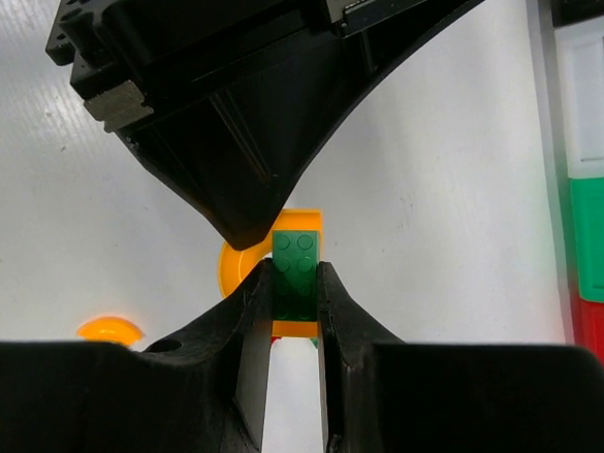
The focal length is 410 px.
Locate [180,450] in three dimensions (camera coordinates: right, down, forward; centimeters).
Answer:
(-1.2, 2.2, 4.0)

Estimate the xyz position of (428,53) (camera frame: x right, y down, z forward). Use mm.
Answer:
(97, -132, 303)

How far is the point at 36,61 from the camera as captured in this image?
0.25 m

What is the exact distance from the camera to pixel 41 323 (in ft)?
0.96

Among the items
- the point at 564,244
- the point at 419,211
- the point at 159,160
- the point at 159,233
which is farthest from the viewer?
the point at 564,244

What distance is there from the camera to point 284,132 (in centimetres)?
11.9

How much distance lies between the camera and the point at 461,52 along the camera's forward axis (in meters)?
0.31

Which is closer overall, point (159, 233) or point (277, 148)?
point (277, 148)

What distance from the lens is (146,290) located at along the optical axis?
0.995ft

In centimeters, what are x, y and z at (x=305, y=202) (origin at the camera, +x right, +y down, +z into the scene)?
(0.2, -1.8, 31.3)

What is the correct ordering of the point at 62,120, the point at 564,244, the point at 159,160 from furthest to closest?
the point at 564,244 > the point at 62,120 > the point at 159,160

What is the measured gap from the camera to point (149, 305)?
1.006 feet

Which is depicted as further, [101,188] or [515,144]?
[515,144]

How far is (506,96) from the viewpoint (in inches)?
12.92

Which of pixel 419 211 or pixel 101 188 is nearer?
pixel 101 188

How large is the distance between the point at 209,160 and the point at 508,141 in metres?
0.31

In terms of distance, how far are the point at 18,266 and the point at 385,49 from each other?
28.9 centimetres

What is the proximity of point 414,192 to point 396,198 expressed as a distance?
0.053 feet

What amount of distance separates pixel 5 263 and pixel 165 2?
0.29 meters

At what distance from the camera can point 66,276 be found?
0.29 meters

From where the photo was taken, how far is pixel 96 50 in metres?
0.07

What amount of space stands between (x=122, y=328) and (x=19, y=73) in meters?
0.18
